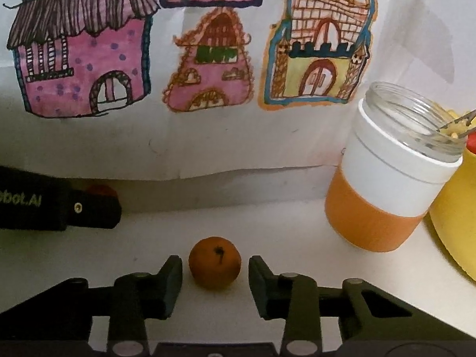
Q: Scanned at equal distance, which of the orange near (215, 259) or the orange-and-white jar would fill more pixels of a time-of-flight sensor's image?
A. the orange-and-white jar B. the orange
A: A
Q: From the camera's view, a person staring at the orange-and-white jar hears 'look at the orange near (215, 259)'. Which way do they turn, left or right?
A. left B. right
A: A
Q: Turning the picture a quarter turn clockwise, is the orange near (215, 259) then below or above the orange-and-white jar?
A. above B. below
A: A
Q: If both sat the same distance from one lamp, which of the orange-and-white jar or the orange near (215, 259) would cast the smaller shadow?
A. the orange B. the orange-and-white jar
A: A
